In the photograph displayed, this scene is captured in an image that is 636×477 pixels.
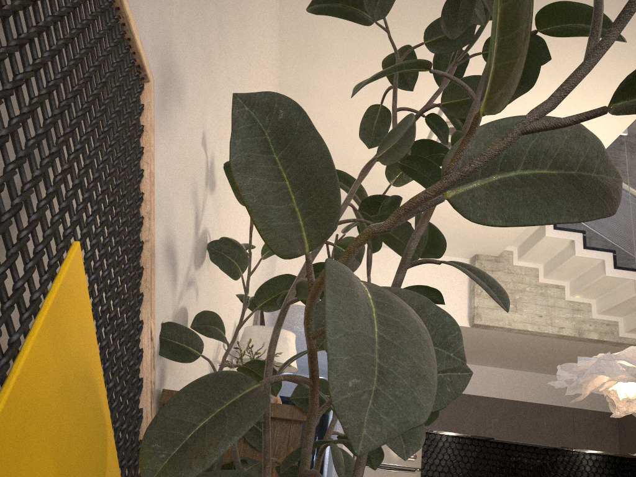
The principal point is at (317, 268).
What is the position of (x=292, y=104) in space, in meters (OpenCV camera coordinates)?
(-0.02, -0.16, 0.53)

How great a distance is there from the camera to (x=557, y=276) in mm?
6070

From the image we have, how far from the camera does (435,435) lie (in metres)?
7.54

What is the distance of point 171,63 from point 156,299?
578 millimetres

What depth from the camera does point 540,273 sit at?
621 centimetres

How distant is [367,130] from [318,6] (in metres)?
0.37

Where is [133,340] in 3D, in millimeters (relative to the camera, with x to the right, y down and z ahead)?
(-240, 92, 713)

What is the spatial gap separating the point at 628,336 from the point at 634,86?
6.47 meters

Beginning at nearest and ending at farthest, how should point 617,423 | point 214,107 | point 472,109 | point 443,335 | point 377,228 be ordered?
point 377,228 < point 443,335 < point 472,109 < point 214,107 < point 617,423

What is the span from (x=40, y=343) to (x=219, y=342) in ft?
7.38

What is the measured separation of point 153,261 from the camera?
830 mm

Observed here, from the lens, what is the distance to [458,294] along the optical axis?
6279 mm

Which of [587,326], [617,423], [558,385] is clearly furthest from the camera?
[617,423]

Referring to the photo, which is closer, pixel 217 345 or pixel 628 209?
pixel 217 345

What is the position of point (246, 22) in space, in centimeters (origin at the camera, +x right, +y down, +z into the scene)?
(-29, -100, 223)

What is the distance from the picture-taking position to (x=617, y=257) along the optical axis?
6355mm

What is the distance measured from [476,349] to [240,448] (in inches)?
235

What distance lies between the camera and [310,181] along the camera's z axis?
566 mm

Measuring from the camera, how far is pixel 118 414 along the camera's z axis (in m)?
0.64

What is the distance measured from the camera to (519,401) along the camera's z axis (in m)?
7.43

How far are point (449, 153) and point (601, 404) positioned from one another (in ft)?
28.0

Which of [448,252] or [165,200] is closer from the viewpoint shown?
[165,200]
